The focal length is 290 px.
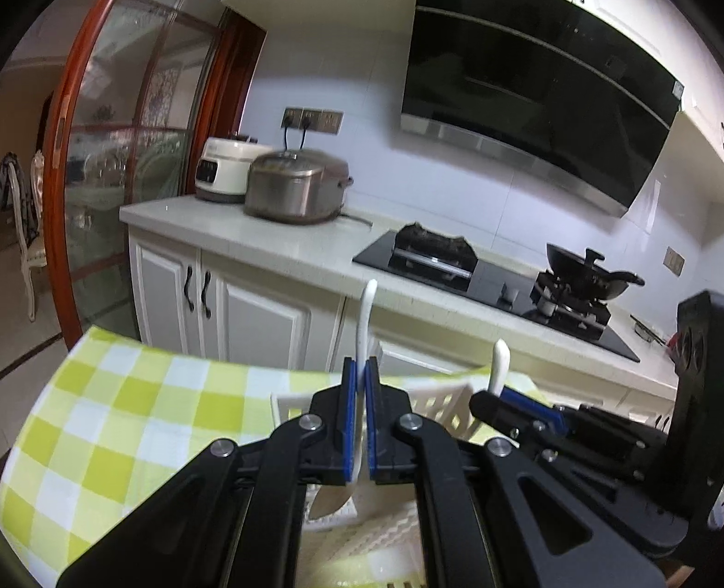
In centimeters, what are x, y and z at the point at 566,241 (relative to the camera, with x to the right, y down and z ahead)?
(79.9, -20.7, 89.1)

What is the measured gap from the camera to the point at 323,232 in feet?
2.47

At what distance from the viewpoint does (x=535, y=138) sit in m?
0.69

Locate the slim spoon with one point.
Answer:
[365,316]

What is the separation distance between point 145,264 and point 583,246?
5.169 feet

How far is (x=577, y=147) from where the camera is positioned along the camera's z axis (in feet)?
2.07

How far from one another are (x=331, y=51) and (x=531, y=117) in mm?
818

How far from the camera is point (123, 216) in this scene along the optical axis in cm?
64.2

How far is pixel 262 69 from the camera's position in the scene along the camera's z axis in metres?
0.94

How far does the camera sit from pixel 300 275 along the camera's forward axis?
53.7 cm

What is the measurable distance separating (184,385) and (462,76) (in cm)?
98.9

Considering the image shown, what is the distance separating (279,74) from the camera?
933 mm

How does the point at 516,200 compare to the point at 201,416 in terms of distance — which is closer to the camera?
the point at 201,416

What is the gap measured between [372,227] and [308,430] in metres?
0.94

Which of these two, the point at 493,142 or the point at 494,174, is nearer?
the point at 493,142

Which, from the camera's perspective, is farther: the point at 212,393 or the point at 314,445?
the point at 212,393

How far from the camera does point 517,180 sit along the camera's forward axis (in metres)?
0.88

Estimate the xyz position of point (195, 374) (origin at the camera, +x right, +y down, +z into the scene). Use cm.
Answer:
(-22.2, 10.7, 32.3)
